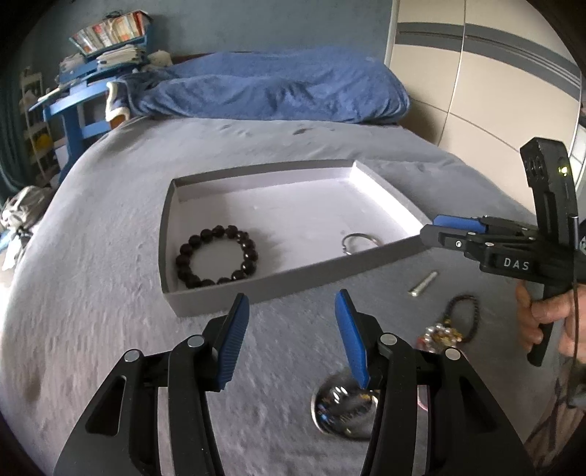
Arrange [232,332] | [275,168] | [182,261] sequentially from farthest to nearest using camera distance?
1. [275,168]
2. [182,261]
3. [232,332]

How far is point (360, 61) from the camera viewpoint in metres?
0.835

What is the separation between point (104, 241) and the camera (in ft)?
0.685

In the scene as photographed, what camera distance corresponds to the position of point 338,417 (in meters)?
0.115

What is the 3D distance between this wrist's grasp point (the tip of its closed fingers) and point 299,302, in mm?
60

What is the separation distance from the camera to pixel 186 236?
0.233 metres

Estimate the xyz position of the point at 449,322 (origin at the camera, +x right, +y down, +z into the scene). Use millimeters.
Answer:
(154, 79, 174)

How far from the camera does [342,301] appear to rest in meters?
0.103

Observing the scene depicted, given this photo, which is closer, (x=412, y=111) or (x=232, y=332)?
(x=232, y=332)

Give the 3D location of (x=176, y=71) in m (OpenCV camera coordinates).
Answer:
(-0.609, -0.891, 0.802)

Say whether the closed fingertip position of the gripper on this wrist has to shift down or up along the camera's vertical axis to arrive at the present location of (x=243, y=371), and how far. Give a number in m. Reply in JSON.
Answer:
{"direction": "down", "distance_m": 0.057}

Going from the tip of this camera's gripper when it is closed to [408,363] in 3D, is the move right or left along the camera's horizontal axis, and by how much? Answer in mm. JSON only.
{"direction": "right", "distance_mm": 38}

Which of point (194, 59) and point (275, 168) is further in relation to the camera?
point (194, 59)

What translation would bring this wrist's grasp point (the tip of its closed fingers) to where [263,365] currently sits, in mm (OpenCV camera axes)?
(-21, 54, 13)

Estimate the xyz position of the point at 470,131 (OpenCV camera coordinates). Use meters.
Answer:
(1.107, -0.693, 0.958)

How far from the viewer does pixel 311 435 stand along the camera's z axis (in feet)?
0.349

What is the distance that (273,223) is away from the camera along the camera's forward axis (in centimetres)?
26.5

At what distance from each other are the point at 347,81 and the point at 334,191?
833 mm

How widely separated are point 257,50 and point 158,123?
111.1cm

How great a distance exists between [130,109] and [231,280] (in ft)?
3.015

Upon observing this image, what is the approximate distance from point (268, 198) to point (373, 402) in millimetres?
266

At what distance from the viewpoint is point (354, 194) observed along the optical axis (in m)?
0.335

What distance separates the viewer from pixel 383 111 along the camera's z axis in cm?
82.5

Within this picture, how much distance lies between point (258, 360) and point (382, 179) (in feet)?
0.952

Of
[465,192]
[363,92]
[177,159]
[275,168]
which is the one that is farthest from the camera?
[363,92]

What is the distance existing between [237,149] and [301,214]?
270 mm

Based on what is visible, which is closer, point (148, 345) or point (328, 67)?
point (148, 345)
